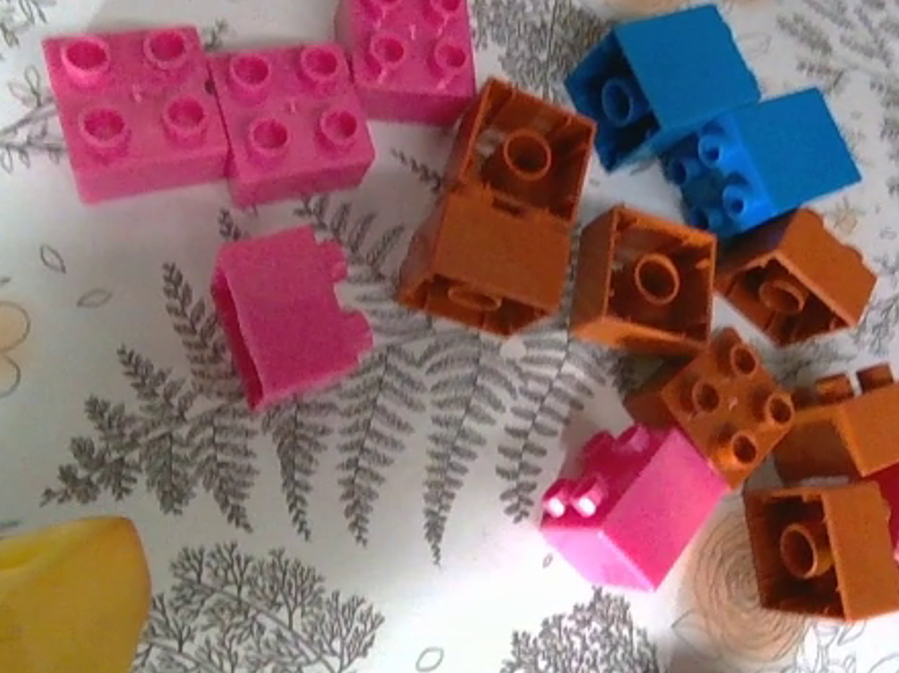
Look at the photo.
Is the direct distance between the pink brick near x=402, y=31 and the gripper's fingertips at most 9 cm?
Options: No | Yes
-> No
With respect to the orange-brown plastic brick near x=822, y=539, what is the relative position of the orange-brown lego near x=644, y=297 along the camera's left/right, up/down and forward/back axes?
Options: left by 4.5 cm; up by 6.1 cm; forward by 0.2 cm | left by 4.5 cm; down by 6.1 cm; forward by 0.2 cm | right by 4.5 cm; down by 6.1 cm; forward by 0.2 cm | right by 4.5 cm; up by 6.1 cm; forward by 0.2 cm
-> left by 4.5 cm; up by 6.1 cm; forward by 0.2 cm
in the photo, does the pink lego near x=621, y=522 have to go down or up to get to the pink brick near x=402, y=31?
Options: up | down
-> up
